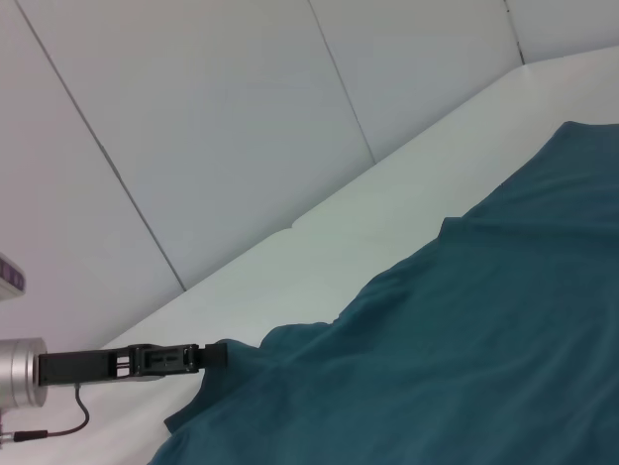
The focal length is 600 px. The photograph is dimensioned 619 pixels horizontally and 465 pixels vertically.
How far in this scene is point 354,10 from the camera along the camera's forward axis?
0.97 meters

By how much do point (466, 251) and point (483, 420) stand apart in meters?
0.24

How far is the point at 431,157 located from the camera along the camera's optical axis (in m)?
0.91

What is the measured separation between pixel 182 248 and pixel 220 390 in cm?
37.6

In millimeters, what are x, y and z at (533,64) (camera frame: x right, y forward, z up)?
(415, 1119, 310)

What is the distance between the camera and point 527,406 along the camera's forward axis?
36.9cm

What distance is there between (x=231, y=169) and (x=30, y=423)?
428 mm

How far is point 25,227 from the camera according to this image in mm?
775

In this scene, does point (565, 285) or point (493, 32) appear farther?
point (493, 32)

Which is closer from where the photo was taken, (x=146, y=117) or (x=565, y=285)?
(x=565, y=285)

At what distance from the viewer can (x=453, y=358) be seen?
0.44 metres

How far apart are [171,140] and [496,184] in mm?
447

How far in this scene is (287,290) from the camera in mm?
708

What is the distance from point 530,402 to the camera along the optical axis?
1.221ft

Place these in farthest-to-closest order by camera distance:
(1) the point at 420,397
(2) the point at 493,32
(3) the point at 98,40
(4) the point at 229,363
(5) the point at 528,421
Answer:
(2) the point at 493,32, (3) the point at 98,40, (4) the point at 229,363, (1) the point at 420,397, (5) the point at 528,421

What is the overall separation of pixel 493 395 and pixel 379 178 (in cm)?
57.1

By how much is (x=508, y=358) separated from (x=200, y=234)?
0.57 meters

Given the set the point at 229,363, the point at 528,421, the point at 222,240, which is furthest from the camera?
the point at 222,240

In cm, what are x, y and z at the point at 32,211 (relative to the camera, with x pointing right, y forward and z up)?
(-35.4, 77.7, 2.7)

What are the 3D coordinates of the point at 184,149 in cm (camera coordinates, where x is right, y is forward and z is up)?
(-17.9, 86.6, 11.9)

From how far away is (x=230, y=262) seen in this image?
0.92m

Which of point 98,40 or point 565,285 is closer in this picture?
point 565,285

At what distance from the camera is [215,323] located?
0.72m
